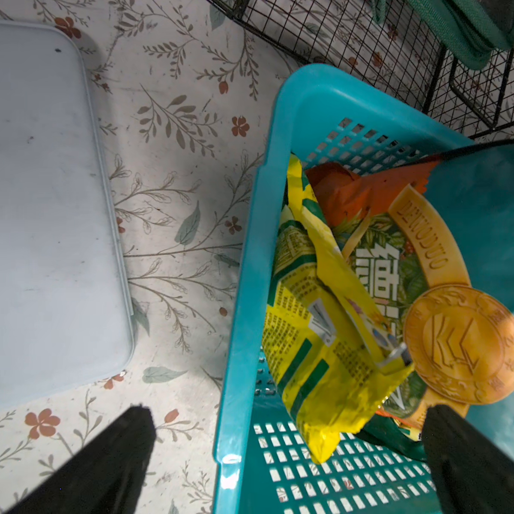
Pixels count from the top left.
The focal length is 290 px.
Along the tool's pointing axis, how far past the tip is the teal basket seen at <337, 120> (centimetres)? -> Approx. 14 cm.
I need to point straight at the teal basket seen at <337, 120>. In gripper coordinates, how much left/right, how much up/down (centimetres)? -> Shift 3 cm to the right and 8 cm up.
